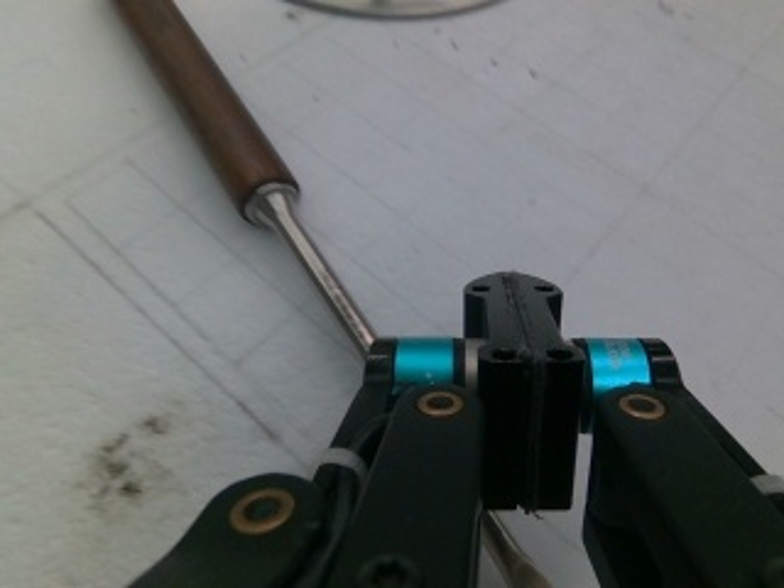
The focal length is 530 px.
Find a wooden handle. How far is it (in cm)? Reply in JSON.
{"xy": [233, 140], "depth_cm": 14.1}
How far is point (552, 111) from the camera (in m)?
0.178
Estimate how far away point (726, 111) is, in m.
0.186
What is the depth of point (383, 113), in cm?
17.0
